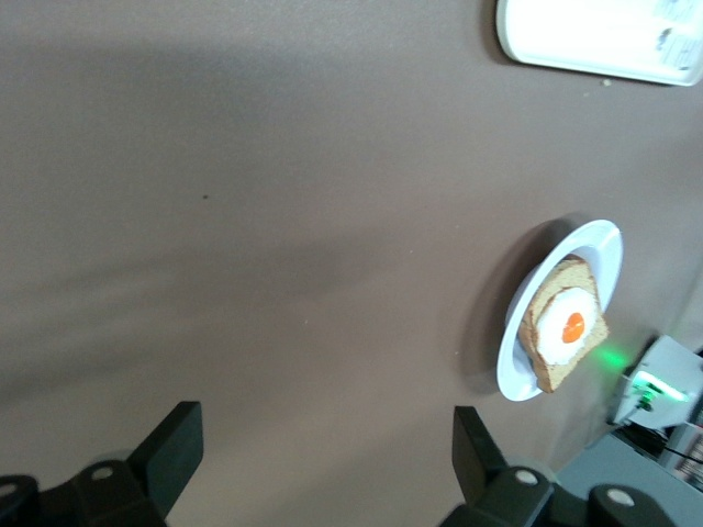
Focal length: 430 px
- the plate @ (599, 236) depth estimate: 44 cm
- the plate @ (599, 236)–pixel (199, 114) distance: 41 cm
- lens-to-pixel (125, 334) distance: 22 cm
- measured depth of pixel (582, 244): 44 cm
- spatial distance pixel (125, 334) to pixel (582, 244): 42 cm
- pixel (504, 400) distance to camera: 55 cm
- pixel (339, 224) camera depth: 28 cm
